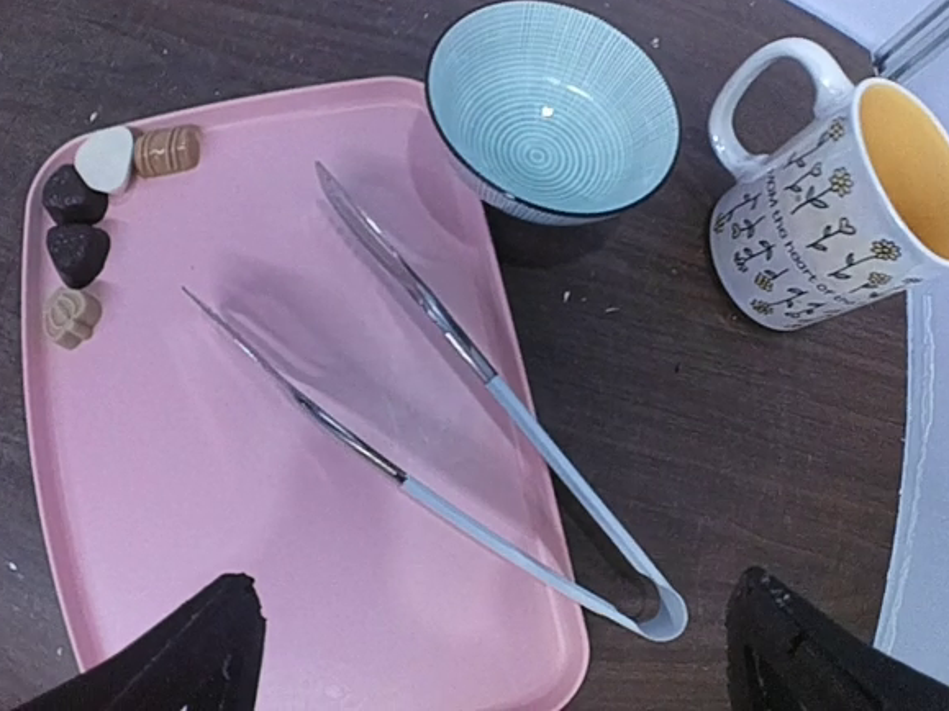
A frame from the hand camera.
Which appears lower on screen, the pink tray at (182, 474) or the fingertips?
In the 2D image, the fingertips appear lower than the pink tray at (182, 474).
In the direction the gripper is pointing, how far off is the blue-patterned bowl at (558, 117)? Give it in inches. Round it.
8in ahead.
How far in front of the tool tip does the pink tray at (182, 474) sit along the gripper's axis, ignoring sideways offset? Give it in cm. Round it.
About 10cm along the axis.
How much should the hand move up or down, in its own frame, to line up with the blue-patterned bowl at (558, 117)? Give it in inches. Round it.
Go 3in up.
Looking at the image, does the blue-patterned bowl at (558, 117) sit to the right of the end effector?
Yes
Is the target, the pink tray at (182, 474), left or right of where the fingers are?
Left, no doubt.
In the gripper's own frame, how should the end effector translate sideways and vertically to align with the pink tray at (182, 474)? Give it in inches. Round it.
The gripper should go 5in left and 2in down.
